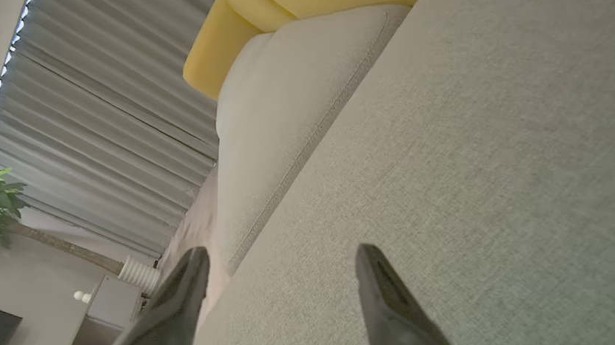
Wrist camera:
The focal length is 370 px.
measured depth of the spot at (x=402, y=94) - 31.5 centimetres.
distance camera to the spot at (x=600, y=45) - 18.3 centimetres.
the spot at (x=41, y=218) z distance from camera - 346.9 centimetres.
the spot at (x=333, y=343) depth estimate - 21.5 centimetres.
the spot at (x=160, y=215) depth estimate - 380.4 centimetres.
